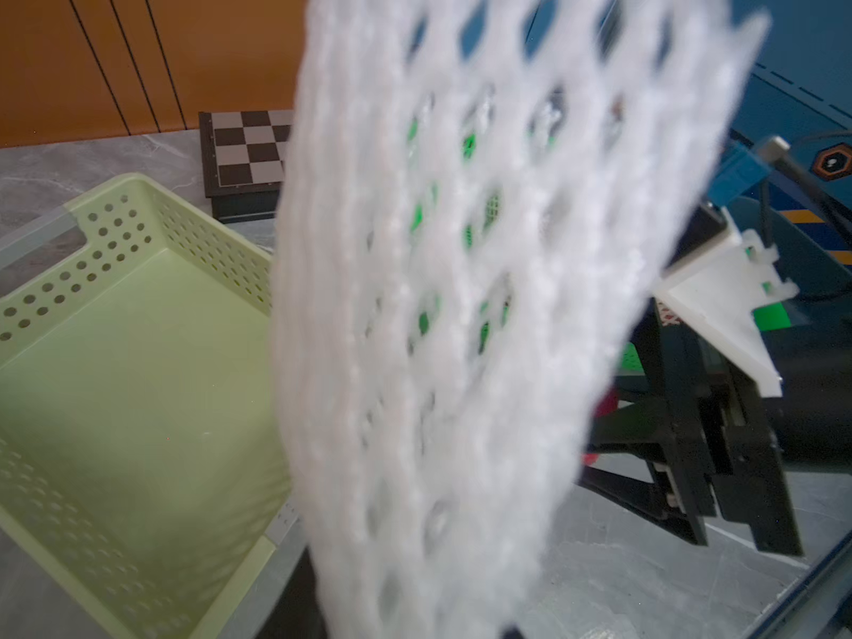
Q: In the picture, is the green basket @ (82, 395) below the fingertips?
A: No.
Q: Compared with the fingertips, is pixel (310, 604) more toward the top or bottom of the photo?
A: Bottom.
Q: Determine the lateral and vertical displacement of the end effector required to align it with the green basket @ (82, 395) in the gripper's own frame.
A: Left by 251mm and down by 100mm.
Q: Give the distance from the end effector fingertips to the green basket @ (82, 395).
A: 319mm.
